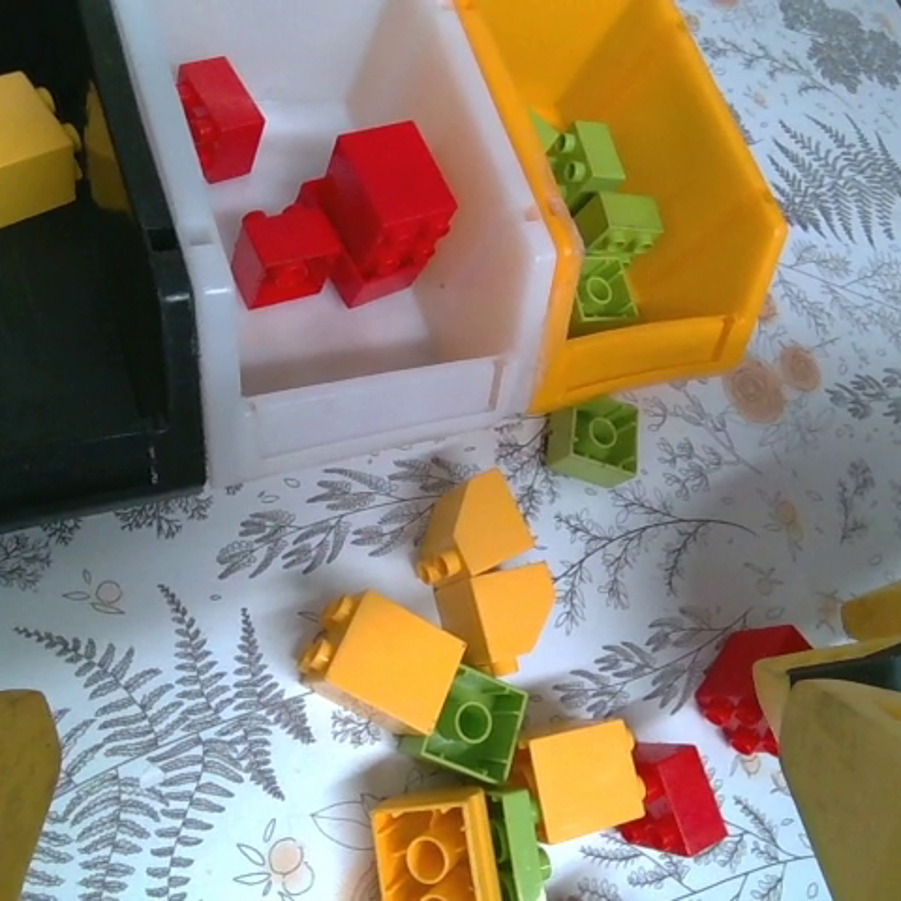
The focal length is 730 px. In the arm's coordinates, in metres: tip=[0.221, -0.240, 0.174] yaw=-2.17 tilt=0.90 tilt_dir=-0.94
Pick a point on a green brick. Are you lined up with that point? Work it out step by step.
Green brick: pixel (475, 736)
Going straight down, the gripper lands at: (223, 736)
Error right in the image ~ 0.079 m
Error up in the image ~ -0.001 m
Image right, in the arm's axes = (cos(yaw), sin(yaw)) = (cos(-2.17), sin(-2.17)) = (-0.564, -0.826)
Image up, in the arm's axes = (-sin(yaw), cos(yaw)) = (0.826, -0.564)
Move = error right * image right + error up * image up = 0.079 * (-0.564, -0.826) + (-0.001) * (0.826, -0.564) = (-0.045, -0.065) m
Target = tip + move = (0.221, -0.240) + (-0.045, -0.065) = (0.176, -0.305) m
Distance to move = sqrt((-0.045)**2 + (-0.065)**2) = 0.079 m
Lined up (within 0.02 m)? 0.079 >= 0.02, so no
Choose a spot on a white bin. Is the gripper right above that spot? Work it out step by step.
White bin: pixel (370, 393)
Going straight down, the gripper lands at: (223, 736)
Error right in the image ~ 0.033 m
Error up in the image ~ 0.105 m
Image right, in the arm's axes = (cos(yaw), sin(yaw)) = (cos(-2.17), sin(-2.17)) = (-0.564, -0.826)
Image up, in the arm's axes = (-sin(yaw), cos(yaw)) = (0.826, -0.564)
Move = error right * image right + error up * image up = 0.033 * (-0.564, -0.826) + 0.105 * (0.826, -0.564) = (0.068, -0.086) m
Target = tip + move = (0.221, -0.240) + (0.068, -0.086) = (0.289, -0.326) m
Distance to move = sqrt(0.068**2 + (-0.086)**2) = 0.110 m
Lined up (within 0.02 m)? 0.110 >= 0.02, so no
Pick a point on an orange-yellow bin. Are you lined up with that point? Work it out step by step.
Orange-yellow bin: pixel (620, 64)
Going straight down, the gripper lands at: (223, 736)
Error right in the image ~ 0.151 m
Error up in the image ~ 0.292 m
Image right, in the arm's axes = (cos(yaw), sin(yaw)) = (cos(-2.17), sin(-2.17)) = (-0.564, -0.826)
Image up, in the arm's axes = (-sin(yaw), cos(yaw)) = (0.826, -0.564)
Move = error right * image right + error up * image up = 0.151 * (-0.564, -0.826) + 0.292 * (0.826, -0.564) = (0.156, -0.289) m
Target = tip + move = (0.221, -0.240) + (0.156, -0.289) = (0.377, -0.529) m
Distance to move = sqrt(0.156**2 + (-0.289)**2) = 0.328 m
Lined up (within 0.02 m)? 0.328 >= 0.02, so no
